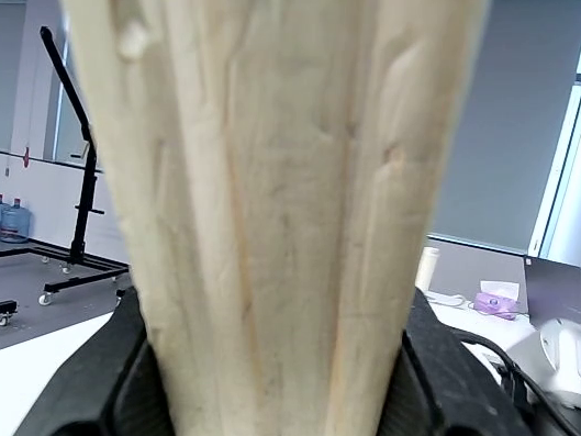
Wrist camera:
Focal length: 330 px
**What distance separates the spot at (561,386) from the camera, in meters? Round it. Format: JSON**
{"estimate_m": 0.22}

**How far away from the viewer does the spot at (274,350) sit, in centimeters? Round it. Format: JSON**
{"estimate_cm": 5}

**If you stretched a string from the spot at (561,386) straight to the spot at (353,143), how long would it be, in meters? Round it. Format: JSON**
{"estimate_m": 0.28}

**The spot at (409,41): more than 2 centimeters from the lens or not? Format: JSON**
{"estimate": true}

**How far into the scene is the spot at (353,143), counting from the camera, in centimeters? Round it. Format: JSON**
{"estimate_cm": 4}

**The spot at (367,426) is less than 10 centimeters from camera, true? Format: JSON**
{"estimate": true}

